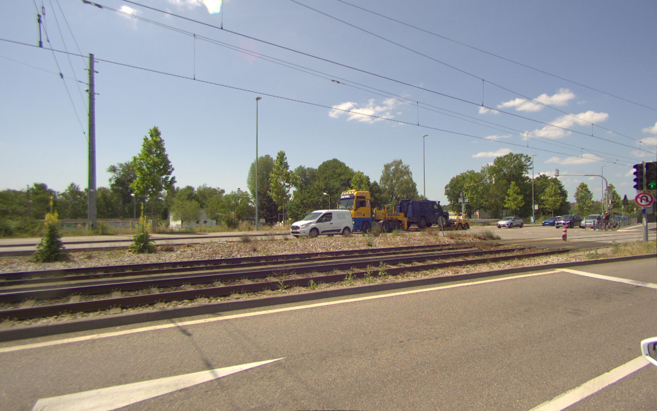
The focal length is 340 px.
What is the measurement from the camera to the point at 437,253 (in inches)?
485

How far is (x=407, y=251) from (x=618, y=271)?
241 inches

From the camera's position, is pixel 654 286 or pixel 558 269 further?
pixel 558 269

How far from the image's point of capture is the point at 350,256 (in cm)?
1204

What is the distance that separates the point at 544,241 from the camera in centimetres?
1662

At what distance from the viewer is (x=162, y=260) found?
36.6 feet

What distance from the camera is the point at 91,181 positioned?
23.8 m

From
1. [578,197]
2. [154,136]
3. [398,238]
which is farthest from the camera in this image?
[578,197]

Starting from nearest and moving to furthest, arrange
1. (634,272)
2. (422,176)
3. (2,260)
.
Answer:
(634,272) → (2,260) → (422,176)

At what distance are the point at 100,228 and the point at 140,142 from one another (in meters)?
7.15

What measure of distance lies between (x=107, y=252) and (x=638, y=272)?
15.3 m

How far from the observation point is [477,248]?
14465 millimetres

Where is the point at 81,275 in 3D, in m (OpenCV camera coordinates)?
(-5.83, 1.50, 7.87)

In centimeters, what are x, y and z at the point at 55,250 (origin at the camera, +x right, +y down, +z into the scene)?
(-881, 131, 1078)

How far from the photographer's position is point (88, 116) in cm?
2378

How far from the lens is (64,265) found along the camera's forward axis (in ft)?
32.1

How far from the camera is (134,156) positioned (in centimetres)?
2639

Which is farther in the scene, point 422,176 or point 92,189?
point 422,176

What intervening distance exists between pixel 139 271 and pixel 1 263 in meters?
4.86

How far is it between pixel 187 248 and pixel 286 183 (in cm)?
2258

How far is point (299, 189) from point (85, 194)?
4925 cm

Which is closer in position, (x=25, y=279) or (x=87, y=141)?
(x=25, y=279)

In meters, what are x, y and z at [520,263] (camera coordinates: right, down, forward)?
(5.16, 1.46, 9.16)
